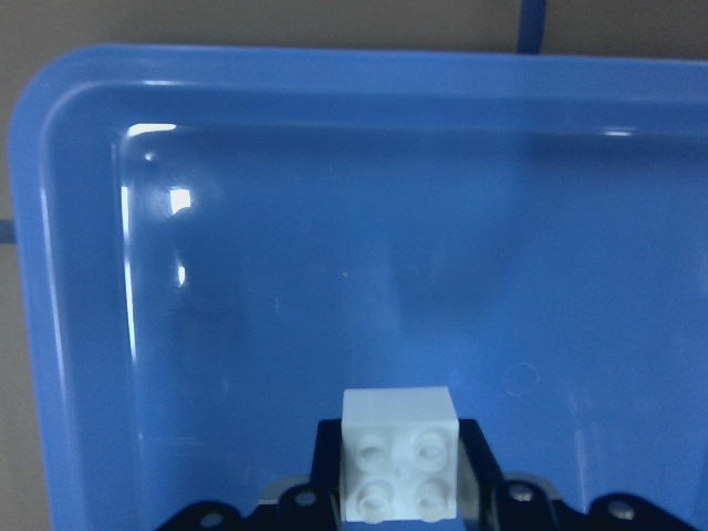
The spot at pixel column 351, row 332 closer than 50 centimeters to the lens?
yes
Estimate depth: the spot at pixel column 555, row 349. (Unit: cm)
22.9 centimeters
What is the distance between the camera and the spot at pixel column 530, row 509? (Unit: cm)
10.7 centimeters
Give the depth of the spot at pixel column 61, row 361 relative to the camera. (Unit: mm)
189 millimeters
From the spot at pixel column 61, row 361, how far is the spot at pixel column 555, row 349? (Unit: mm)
201 millimeters
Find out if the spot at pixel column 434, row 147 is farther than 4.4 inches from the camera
yes
